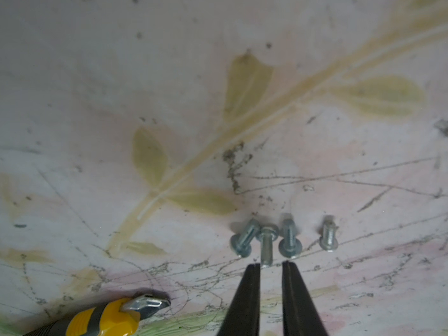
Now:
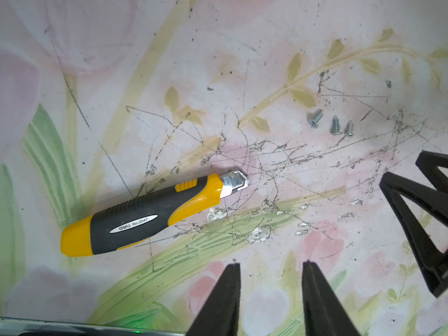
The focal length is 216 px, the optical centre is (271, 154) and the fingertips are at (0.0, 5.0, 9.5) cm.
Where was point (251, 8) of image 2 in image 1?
out of view
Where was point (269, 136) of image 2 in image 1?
[171, 258]
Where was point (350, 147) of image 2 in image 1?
[338, 247]
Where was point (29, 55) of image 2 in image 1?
out of view
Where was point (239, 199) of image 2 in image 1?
[171, 308]
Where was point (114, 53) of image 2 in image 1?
out of view
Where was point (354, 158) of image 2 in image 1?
[351, 258]
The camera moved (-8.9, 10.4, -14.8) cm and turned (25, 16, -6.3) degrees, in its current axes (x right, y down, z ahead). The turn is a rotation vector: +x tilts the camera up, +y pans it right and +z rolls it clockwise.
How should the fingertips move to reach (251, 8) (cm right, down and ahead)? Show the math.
Match in image 1: out of view, so can't triangulate
Depth by eye ≈ 18.7 cm
Right of the camera ≈ -1.7 cm
Down from the camera ≈ -11.9 cm
Offset = (right, down, depth) − fingertips = (-1.7, -11.9, 18.7) − (0.0, 5.0, 9.5) = (-1.7, -16.9, 9.2) cm
Would closing now pinch that exact spot? no
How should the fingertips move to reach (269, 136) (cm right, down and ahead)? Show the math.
Match in image 1: (171, 258)
Lens distortion: small
Without the rotation = (171, 258) rotated by (-25, -16, 6.3) degrees = (-26, 453)
Disparity in y = 453 − 136 = 317 px
Pixels from centre = 453 − 154 = 299 px
Depth = (focal length × move down − pixels from centre × move ahead) ÷ disparity = (216 × 10.4 − 299 × (-14.8)) ÷ 317 = (2246.4 − (-4425.2)) ÷ 317 = 6671.6 ÷ 317 = 21.0 cm
Right of the camera = (x − centre x) × depth ÷ focal length = (269 − 271) × 21.0 ÷ 216 = -0.2 cm
Down from the camera = (y − centre y) × depth ÷ focal length = (136 − 154) × 21.0 ÷ 216 = -1.8 cm
Offset = (right, down, depth) − fingertips = (-0.2, -1.8, 21.0) − (0.0, 5.0, 9.5) = (-0.2, -6.8, 11.5) cm
Would closing now pinch that exact spot? no
